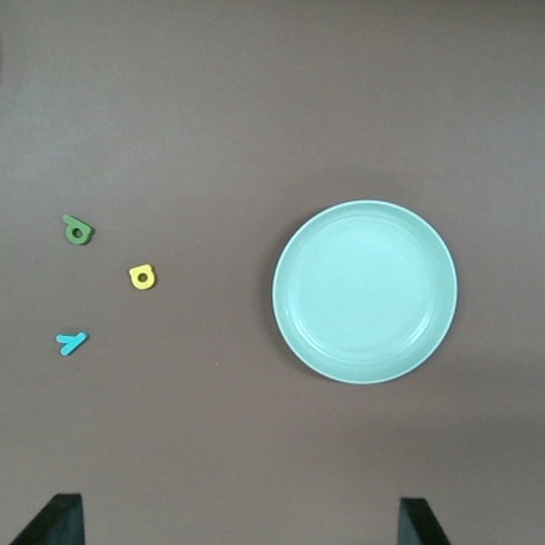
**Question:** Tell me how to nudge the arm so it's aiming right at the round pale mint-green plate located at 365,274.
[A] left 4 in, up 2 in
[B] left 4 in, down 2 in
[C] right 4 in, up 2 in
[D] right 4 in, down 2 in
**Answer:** C

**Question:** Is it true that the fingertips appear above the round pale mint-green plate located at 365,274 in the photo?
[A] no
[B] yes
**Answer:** A

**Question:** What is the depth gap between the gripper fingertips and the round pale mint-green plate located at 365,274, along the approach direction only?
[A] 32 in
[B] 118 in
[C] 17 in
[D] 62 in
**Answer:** C

